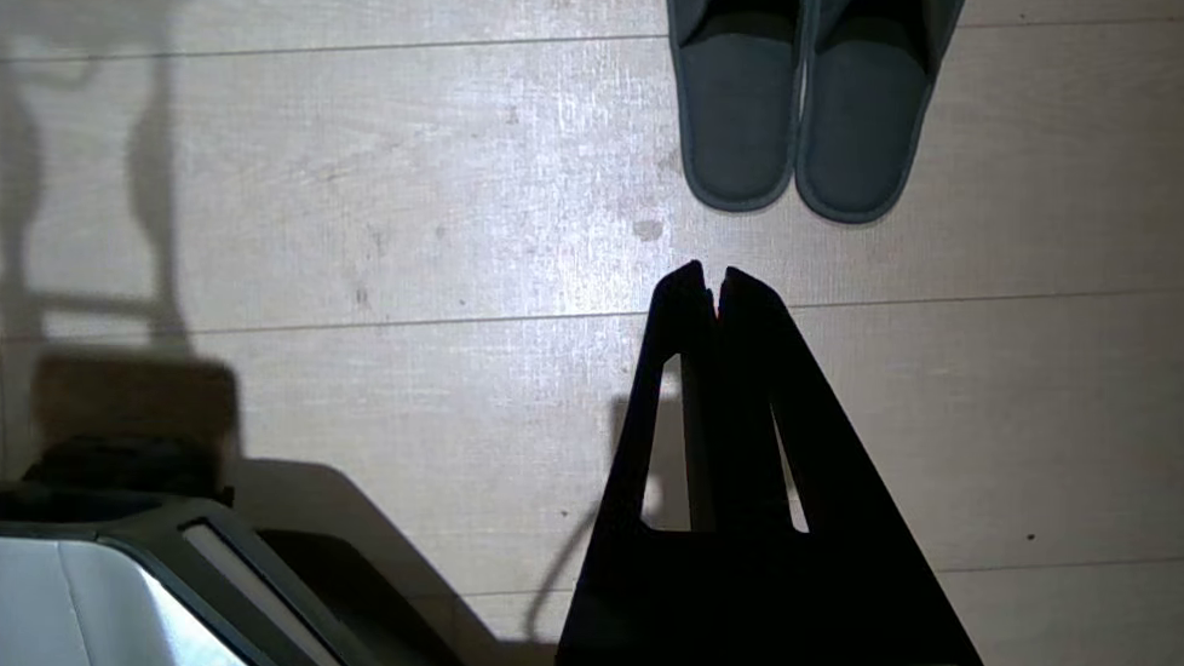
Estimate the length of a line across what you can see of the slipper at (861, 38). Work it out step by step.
Actual size ≈ 9.6 cm
Edges: (807, 25), (942, 59)
Size in the image = √((942 - 807)² + (59 - 25)²) = 139 px
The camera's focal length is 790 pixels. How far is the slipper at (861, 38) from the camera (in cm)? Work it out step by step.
Depth = focal length × actual size / size in the image = 790 × 9.6 / 139 = 54.6 cm
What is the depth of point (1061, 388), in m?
0.569
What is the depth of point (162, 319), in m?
0.556
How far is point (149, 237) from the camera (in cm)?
55.4
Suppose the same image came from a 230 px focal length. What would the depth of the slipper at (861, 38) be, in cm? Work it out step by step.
Depth = focal length × actual size / size in the image = 230 × 9.6 / 139 = 15.9 cm
